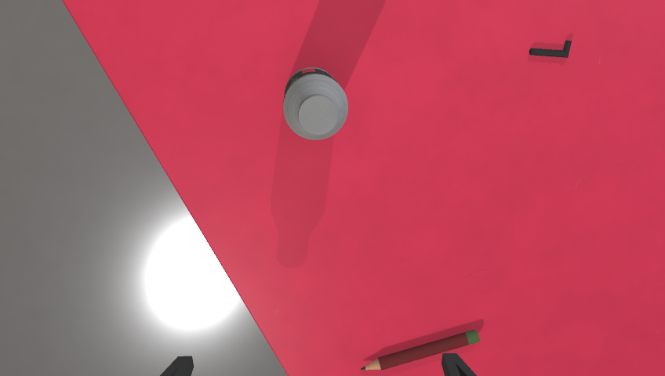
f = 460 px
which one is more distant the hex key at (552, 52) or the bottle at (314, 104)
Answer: hex key
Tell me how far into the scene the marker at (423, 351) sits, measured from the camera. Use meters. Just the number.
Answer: 0.553
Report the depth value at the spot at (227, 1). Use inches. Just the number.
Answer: 16.5
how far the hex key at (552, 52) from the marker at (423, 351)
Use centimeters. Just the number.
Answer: 36.4
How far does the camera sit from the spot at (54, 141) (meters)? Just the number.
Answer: 1.079
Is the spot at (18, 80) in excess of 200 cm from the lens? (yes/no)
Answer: No
